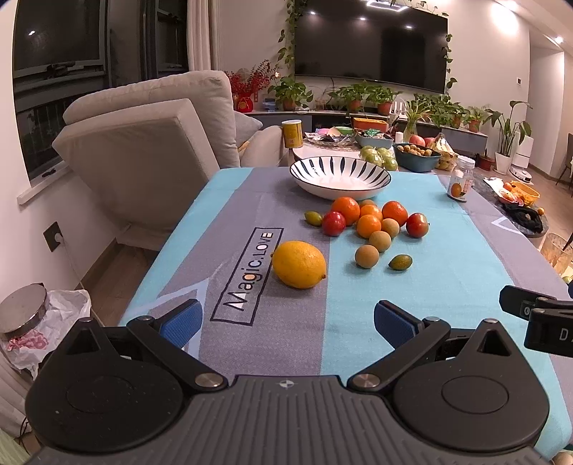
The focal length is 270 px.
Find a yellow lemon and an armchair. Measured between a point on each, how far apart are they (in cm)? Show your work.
Yellow lemon: pixel (299, 264), depth ≈ 24.7 cm
Armchair: pixel (143, 143), depth ≈ 55.0 cm
Offset across the image ≈ 43.5 cm
Depth offset = 55.0 - 24.7 = 30.3 cm
Straight-line distance = √(offset across the image² + depth offset²) = √(43.5² + 30.3²) = 53.0 cm
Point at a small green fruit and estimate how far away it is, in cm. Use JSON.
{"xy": [400, 262], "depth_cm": 27.8}
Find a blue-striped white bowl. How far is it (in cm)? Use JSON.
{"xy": [340, 176], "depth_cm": 50.7}
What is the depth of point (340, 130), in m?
1.28
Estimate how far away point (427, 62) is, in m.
2.04
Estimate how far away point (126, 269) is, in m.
1.05
